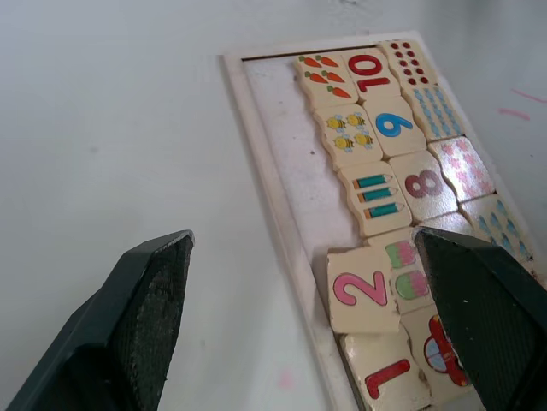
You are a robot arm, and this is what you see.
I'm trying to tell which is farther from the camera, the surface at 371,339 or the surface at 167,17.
The surface at 167,17.
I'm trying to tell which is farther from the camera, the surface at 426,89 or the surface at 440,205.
The surface at 426,89.
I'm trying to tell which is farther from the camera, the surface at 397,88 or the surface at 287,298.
The surface at 397,88.
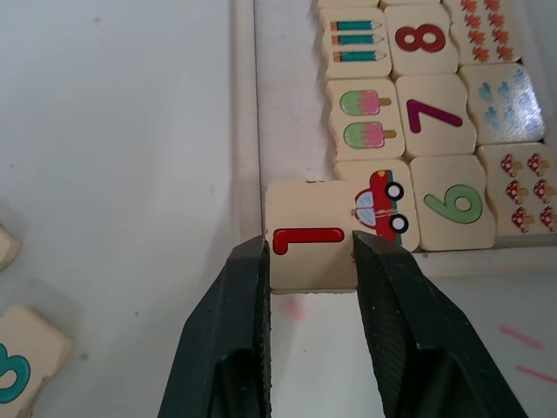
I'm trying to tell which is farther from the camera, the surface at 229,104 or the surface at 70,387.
The surface at 229,104.
